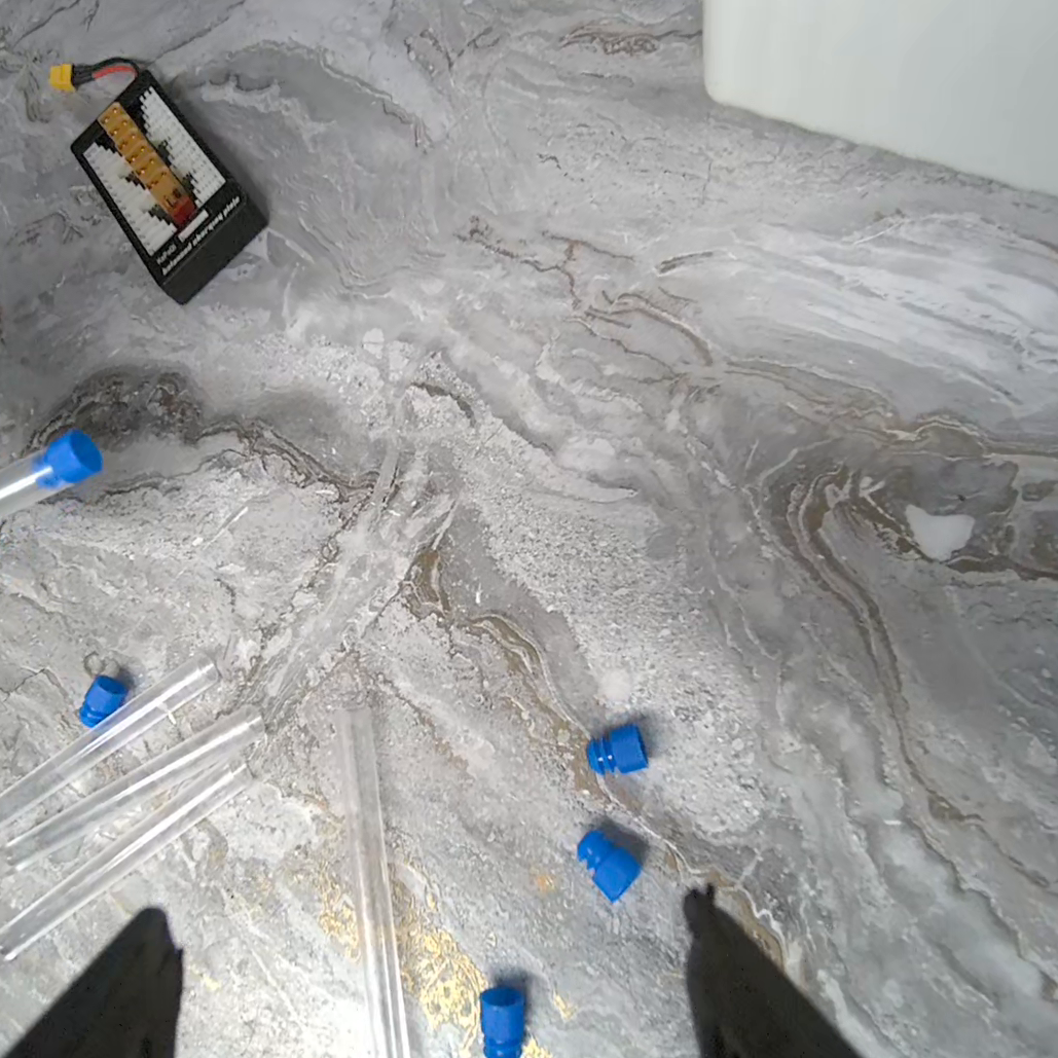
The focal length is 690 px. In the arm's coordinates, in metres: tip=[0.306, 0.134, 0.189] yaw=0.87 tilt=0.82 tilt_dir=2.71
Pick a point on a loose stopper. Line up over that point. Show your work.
Loose stopper: pixel (608, 864)
Where the gripper would land: (573, 861)
Offset right in the image ≈ 0.013 m
Offset up in the image ≈ 0.000 m
Image right, in the arm's axes = (cos(yaw), sin(yaw)) = (cos(0.87), sin(0.87)) = (0.645, 0.764)
Image up, in the arm's axes = (-sin(yaw), cos(yaw)) = (-0.764, 0.645)
Move = offset right * image right + offset up * image up = 0.013 * (0.645, 0.764) + 0.000 * (-0.764, 0.645) = (0.008, 0.010) m
Goal = tip + move = (0.306, 0.134) + (0.008, 0.010) = (0.314, 0.144) m
Length of the move = sqrt(0.008^2 + 0.010^2) = 0.013 m
Lined up before moving (within 0.02 m)? 0.013 < 0.02, so yes
